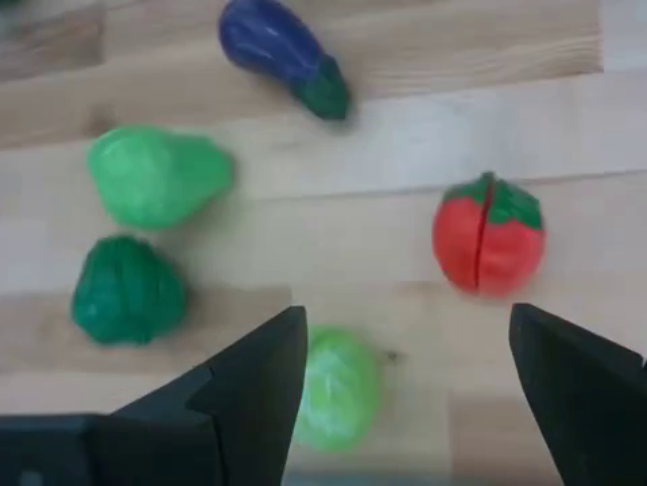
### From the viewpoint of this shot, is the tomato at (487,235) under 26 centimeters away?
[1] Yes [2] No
1

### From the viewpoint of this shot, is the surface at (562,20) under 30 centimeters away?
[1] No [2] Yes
2

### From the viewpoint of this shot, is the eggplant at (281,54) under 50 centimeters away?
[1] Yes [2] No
1

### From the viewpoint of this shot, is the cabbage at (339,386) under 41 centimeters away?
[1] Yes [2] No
1

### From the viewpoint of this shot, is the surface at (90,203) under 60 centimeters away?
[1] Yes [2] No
1

